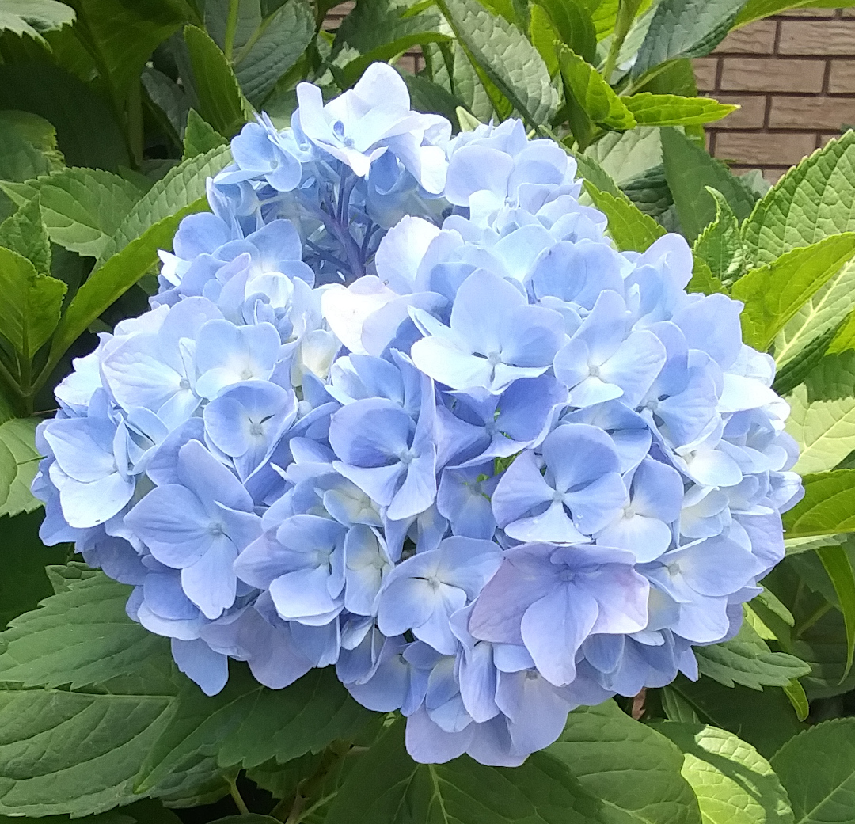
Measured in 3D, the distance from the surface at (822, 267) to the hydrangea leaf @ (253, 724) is twenty-four centimetres.
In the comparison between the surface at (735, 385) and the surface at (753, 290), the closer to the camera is the surface at (735, 385).
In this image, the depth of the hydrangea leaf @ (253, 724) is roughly thirty-five centimetres.
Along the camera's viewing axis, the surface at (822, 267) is forty-two centimetres out.
